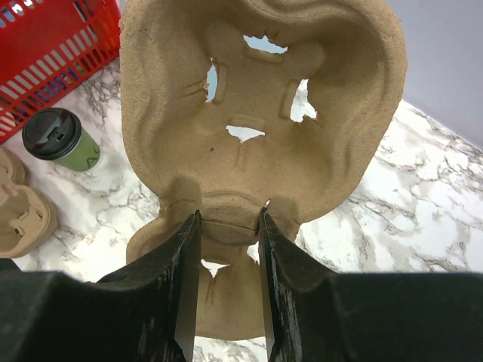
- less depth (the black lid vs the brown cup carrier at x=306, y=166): brown cup carrier
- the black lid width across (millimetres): 87
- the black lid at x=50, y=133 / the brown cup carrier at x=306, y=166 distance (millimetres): 454
